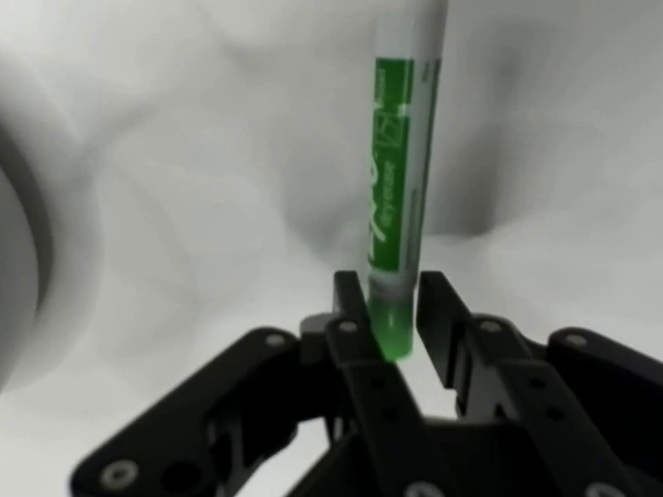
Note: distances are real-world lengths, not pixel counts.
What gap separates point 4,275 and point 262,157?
10.6cm

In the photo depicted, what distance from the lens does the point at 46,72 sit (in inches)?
7.95

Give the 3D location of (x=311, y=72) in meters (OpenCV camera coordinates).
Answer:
(-0.008, -0.067, 0.192)

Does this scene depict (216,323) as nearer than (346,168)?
No

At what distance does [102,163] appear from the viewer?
21.3 cm

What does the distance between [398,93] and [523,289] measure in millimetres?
113

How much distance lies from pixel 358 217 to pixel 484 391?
0.356 ft

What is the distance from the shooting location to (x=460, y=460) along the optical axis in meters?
0.088

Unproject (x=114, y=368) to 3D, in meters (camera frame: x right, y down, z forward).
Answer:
(-0.110, 0.061, 0.250)

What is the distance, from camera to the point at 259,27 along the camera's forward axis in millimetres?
188

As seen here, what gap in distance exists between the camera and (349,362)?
0.108 meters

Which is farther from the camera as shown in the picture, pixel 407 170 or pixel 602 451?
pixel 407 170

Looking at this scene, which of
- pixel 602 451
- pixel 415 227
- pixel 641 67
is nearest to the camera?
pixel 602 451

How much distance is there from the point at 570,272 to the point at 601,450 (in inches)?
5.50

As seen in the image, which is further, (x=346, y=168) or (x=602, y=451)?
(x=346, y=168)

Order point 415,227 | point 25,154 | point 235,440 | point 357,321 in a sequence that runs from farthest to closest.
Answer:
point 25,154, point 415,227, point 357,321, point 235,440

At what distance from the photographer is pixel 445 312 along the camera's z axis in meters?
0.142

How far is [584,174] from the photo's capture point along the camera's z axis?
0.195m

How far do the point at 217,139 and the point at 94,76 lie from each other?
56mm

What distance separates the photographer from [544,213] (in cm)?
20.1

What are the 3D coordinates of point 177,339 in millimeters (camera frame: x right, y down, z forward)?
(-74, 44, 240)

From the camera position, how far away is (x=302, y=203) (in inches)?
8.28

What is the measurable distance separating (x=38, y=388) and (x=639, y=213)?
0.953 ft
